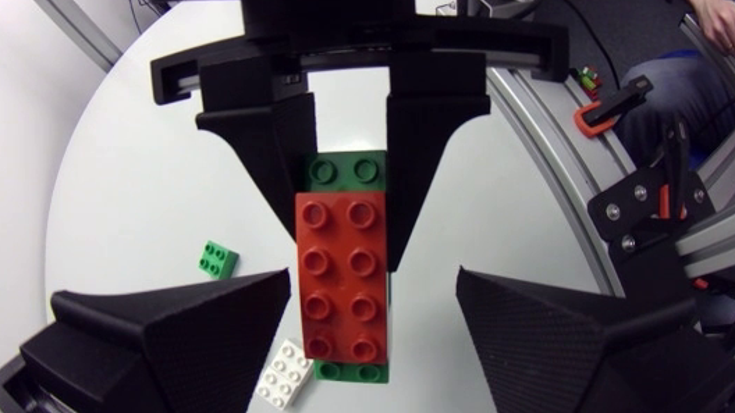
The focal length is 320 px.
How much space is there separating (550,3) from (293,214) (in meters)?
1.816

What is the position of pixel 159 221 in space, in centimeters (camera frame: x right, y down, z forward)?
(-26.8, 2.2, 34.4)

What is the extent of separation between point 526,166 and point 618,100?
114 millimetres

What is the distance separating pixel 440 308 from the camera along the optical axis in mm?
250

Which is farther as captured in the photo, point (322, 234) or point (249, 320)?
point (322, 234)

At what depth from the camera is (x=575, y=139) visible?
9.07 inches

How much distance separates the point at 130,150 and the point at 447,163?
0.485 metres

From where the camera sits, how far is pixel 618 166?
0.715ft

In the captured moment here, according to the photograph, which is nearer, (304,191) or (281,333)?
(304,191)

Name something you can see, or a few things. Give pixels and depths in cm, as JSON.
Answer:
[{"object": "green plastic brick", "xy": [348, 173], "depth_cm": 11.4}, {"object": "red plastic brick", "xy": [345, 281], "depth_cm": 10.4}]

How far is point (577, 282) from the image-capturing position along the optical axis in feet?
0.750

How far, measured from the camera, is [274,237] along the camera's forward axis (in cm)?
30.2

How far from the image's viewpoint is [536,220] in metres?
0.255

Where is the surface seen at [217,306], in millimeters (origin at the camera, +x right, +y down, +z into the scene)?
(-33, 23, 63)

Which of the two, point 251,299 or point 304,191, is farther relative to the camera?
point 304,191

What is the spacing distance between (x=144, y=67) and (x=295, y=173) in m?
0.646

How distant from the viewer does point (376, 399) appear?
0.771ft

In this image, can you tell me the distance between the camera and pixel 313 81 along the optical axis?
35.9 cm
